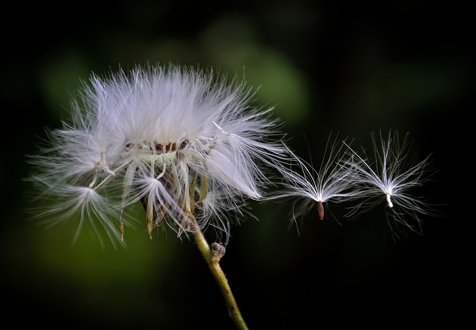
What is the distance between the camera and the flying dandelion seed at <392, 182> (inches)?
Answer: 3.1 inches
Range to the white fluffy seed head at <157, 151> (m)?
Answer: 0.071 metres
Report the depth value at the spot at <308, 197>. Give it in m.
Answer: 0.077 metres
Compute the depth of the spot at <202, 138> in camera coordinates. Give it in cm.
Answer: 7.4 centimetres
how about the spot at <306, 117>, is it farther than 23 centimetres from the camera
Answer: no
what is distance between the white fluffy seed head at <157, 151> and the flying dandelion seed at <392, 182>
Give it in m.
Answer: 0.031 metres
